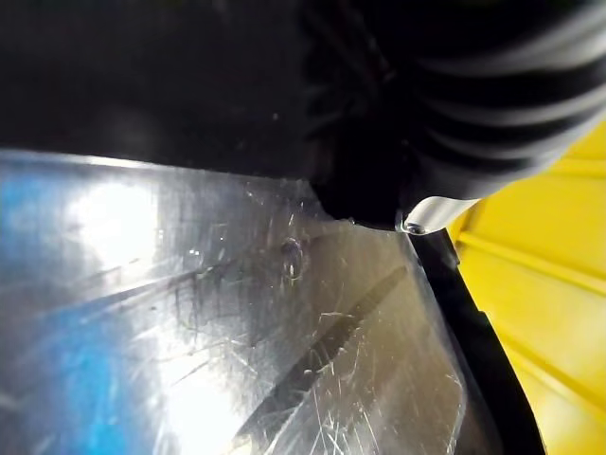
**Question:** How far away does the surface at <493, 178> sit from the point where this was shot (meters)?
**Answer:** 0.078 meters

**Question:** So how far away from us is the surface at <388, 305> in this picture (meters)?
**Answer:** 0.118 meters

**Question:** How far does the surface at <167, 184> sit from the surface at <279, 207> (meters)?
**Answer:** 0.031 meters

